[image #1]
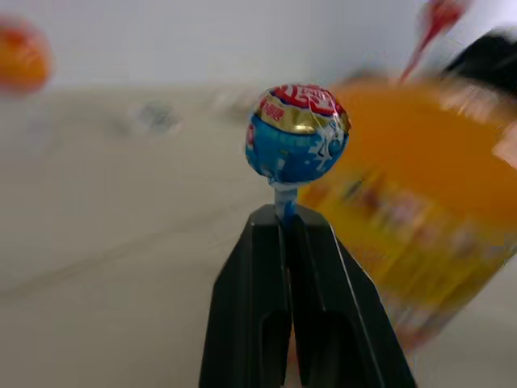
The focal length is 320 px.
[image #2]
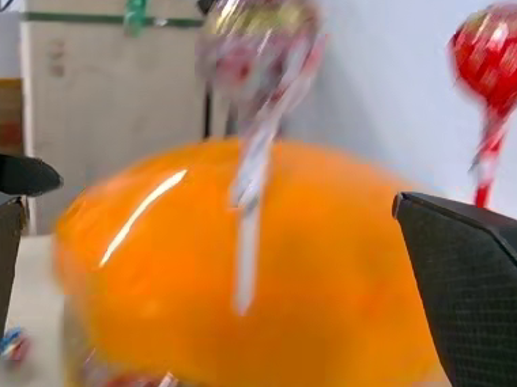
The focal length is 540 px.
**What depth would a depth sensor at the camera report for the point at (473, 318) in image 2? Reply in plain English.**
Around 82 mm.

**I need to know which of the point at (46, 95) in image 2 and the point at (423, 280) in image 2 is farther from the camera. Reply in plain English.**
The point at (46, 95) in image 2 is farther.

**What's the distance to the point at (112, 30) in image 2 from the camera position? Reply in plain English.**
It's 987 mm away.

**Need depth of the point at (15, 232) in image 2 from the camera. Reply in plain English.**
Approximately 93 mm.

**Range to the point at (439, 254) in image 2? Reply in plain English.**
Estimated at 93 mm.

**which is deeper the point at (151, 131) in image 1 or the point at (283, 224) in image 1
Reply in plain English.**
My answer is the point at (151, 131) in image 1.

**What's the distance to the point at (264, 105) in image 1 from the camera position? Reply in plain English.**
Depth: 80 mm.

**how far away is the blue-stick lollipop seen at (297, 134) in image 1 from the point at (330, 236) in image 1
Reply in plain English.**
Close to 26 mm.

